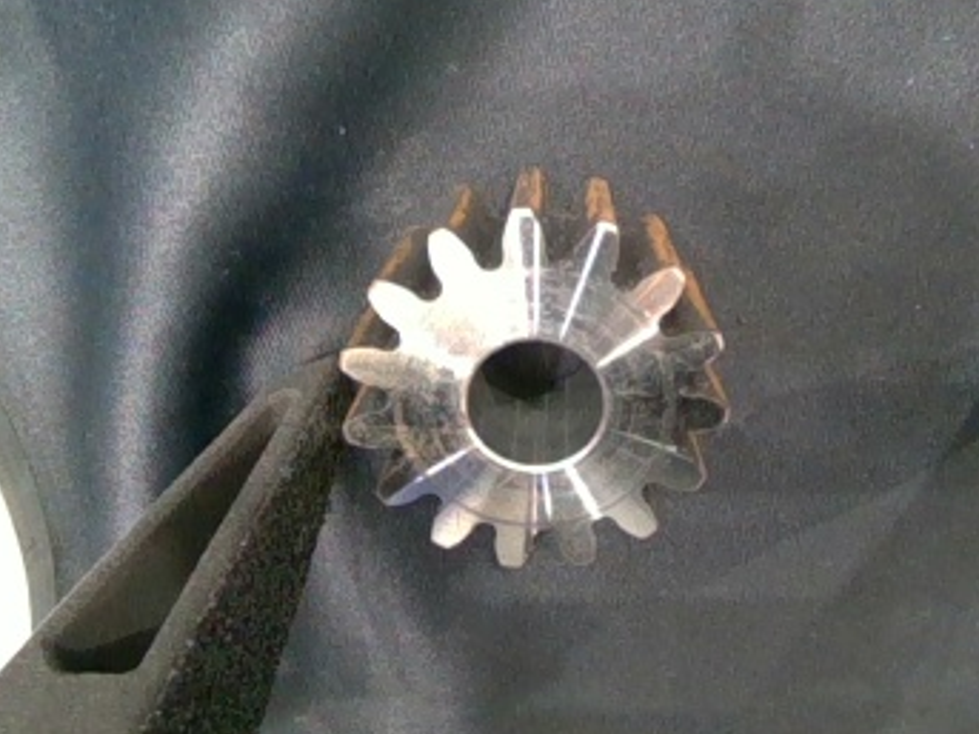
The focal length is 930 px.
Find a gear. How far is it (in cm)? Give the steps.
Position in the image: (538, 404)
Opposite edges: (449, 228), (606, 516)
Span in pixels = √((606 - 449)² + (516 - 228)²) = 328 px
Physical span ≈ 3.7 cm
Depth = focal length · physical span / span in pixels = 930 · 3.7 / 328 = 10.5 cm
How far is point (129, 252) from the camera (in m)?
0.11
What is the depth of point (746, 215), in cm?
11.5
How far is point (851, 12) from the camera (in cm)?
10.5
